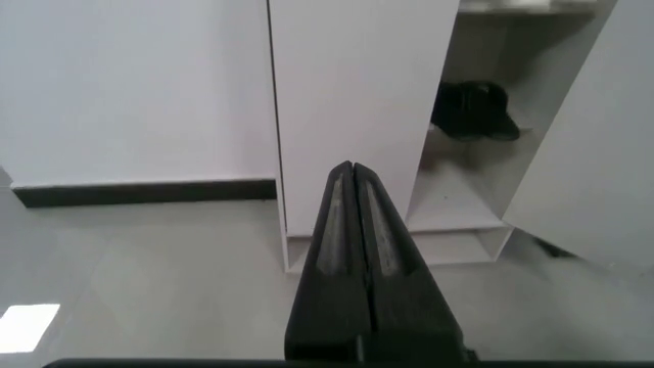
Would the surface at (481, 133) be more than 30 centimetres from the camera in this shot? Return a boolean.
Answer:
True
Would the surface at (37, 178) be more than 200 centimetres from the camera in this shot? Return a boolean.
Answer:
False
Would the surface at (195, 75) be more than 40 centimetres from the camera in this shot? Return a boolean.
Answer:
True
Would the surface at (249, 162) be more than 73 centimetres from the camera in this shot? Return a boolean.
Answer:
True
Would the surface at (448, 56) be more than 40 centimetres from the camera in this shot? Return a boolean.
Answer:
True
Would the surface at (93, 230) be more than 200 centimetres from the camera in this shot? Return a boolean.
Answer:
False
